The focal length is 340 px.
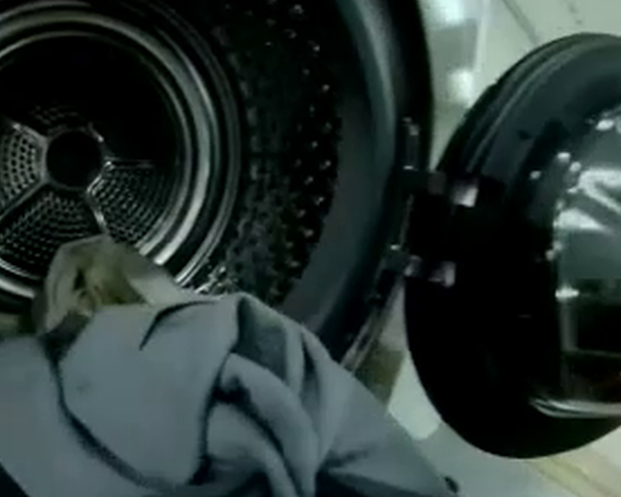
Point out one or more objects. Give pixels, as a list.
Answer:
- grey-blue garment (217, 405)

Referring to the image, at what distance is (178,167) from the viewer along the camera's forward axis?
60.3cm

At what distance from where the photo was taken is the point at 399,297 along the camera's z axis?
1.011 ft

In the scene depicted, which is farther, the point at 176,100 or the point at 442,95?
the point at 176,100

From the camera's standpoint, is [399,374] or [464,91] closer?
[464,91]

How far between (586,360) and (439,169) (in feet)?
0.623

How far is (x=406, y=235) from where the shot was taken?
0.285 metres

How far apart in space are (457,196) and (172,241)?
0.511 meters

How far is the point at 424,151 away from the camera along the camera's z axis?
280mm

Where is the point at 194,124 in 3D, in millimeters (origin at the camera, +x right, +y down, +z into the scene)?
(-203, -227, 587)

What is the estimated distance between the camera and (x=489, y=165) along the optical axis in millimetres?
245

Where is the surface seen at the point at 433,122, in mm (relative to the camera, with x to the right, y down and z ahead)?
(101, -106, 275)

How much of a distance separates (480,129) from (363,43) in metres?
0.106

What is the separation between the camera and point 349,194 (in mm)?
292

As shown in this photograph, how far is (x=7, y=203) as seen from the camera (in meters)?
0.427

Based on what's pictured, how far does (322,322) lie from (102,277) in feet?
1.079

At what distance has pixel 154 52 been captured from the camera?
0.514 m

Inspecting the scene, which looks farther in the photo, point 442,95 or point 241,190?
point 241,190
